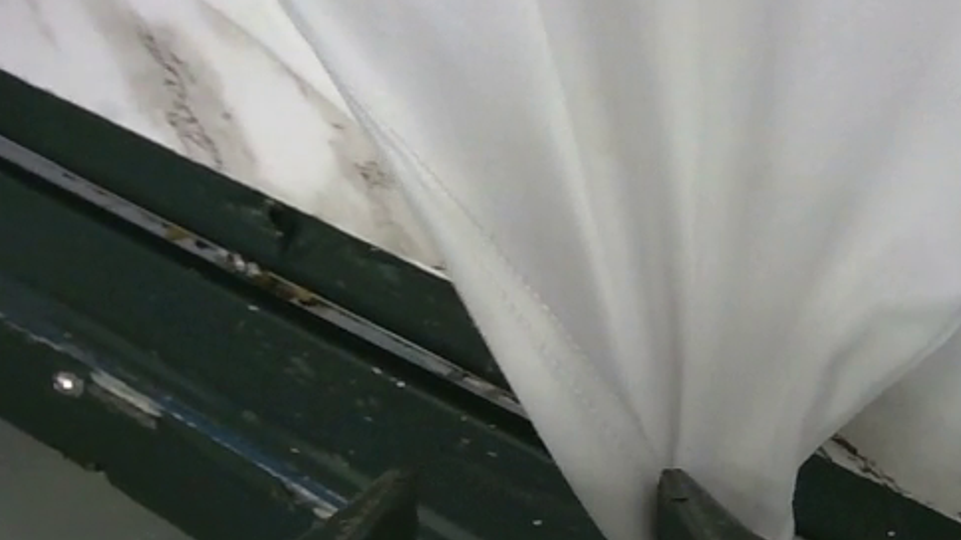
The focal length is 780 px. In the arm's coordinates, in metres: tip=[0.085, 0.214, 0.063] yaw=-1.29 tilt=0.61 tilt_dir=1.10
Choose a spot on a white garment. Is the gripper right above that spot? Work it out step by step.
White garment: at (723, 157)
Going straight down, the gripper lands at: (576, 444)
Error right in the picture ≈ 0.019 m
Error up in the picture ≈ 0.056 m
Picture right, in the arm's axes = (cos(yaw), sin(yaw)) = (cos(-1.29), sin(-1.29)) = (0.277, -0.961)
Picture up, in the arm's axes = (-sin(yaw), cos(yaw)) = (0.961, 0.277)
Move = error right × picture right + error up × picture up = 0.019 × (0.277, -0.961) + 0.056 × (0.961, 0.277) = (0.059, -0.003) m
Target = tip + move = (0.085, 0.214) + (0.059, -0.003) = (0.144, 0.211) m
Distance to move = √(0.059² + (-0.003)²) = 0.059 m
Lined up (within 0.02 m)? 0.059 ≥ 0.02, so no
